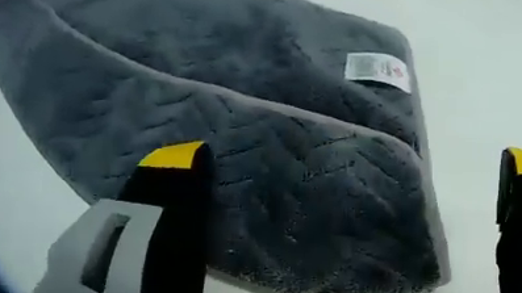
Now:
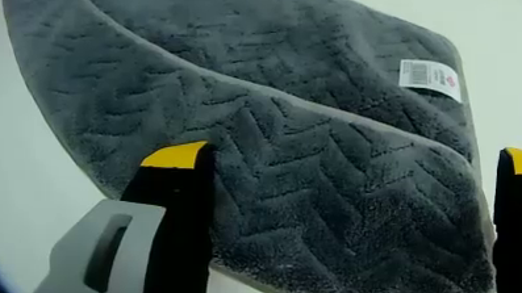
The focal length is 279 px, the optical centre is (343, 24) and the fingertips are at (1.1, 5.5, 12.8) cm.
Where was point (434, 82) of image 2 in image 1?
[380, 73]
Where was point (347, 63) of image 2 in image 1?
[292, 60]
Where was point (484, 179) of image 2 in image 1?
[434, 168]
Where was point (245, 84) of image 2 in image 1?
[195, 84]
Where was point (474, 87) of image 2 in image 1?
[429, 78]
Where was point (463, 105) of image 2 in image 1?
[411, 95]
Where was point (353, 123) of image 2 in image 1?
[293, 116]
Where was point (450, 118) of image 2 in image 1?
[395, 108]
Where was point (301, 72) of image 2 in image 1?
[248, 70]
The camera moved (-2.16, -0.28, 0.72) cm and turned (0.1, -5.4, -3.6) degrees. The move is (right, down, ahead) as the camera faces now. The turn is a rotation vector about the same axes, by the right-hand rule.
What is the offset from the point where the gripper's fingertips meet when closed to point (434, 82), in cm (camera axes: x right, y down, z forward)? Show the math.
Same point in image 1: (380, 73)
Lens distortion: too large to triangulate
Depth by eye ≈ 18.9 cm
Right of the camera ≈ 6.5 cm
Down from the camera ≈ 4.2 cm
Offset = (right, down, depth) − fingertips = (6.5, 4.2, 18.9) − (1.1, 5.5, 12.8) = (5.4, -1.3, 6.1) cm
Between the fingers? no
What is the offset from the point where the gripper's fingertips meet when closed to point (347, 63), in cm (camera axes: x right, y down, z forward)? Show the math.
Same point in image 1: (292, 60)
Lens distortion: small
Corrected for the turn = (292, 60) rotated by (-0.1, 5.4, 3.6) degrees = (317, 58)
Disparity in x = 317 − 347 = -30 px
Pixels from centre = 317 − 343 = -26 px
Depth = (focal length × move right − pixels from centre × move ahead) ÷ disparity = (279 × (-2.16) − (-26) × 0.72) ÷ (-30) = (-602.64 − (-18.72)) ÷ (-30) = -583.92 ÷ (-30) = 19.5 cm
Right of the camera = (x − centre x) × depth ÷ focal length = (347 − 343) × 19.5 ÷ 279 = 0.3 cm
Down from the camera = (y − centre y) × depth ÷ focal length = (63 − 24) × 19.5 ÷ 279 = 2.7 cm
Offset = (right, down, depth) − fingertips = (0.3, 2.7, 19.5) − (1.1, 5.5, 12.8) = (-0.8, -2.8, 6.7) cm
Between the fingers? no
